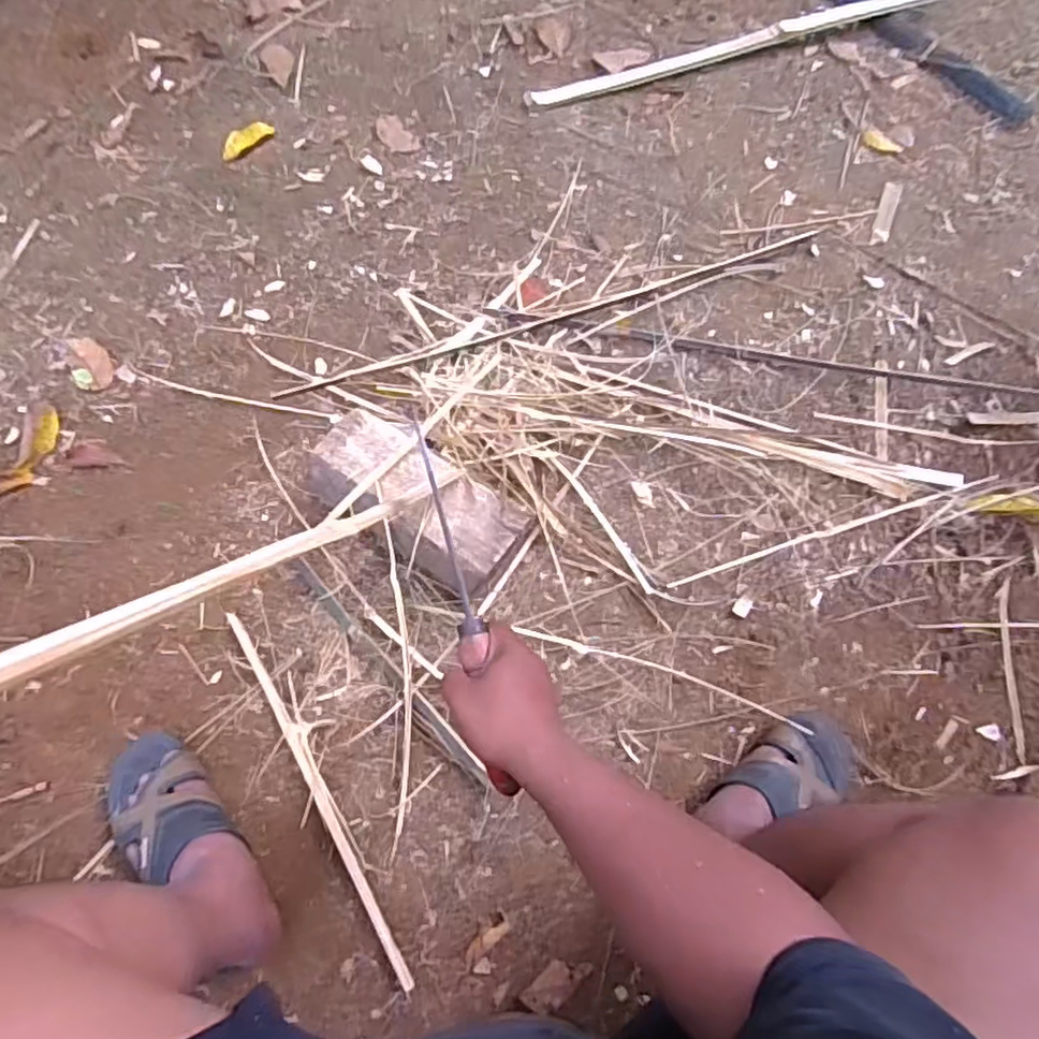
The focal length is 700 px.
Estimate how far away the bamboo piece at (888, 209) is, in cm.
119.2
